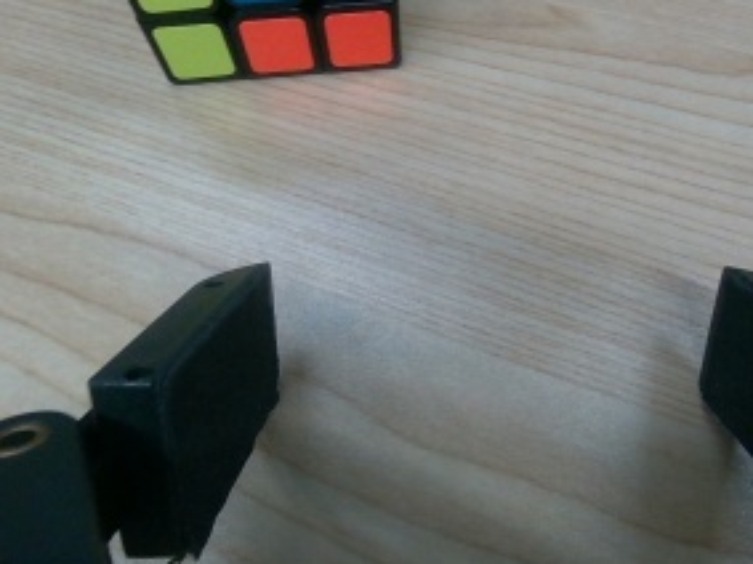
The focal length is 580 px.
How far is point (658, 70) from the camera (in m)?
0.138
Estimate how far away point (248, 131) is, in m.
0.129
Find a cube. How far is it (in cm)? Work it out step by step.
Position in the image: (248, 17)
Endpoints: (139, 21), (397, 21)
Apparent size = 397 - 139 = 258 px
Real size: about 5.4 cm
Depth = focal length * real size / apparent size = 580 * 5.4 / 258 = 12.1 cm
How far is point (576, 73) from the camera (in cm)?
13.7
